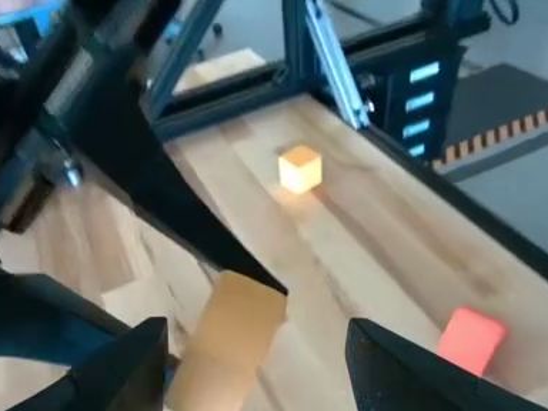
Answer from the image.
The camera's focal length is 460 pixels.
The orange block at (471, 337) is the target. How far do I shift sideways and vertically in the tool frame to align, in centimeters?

right 14.9 cm, down 9.2 cm

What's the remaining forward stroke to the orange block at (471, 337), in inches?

6.5 in

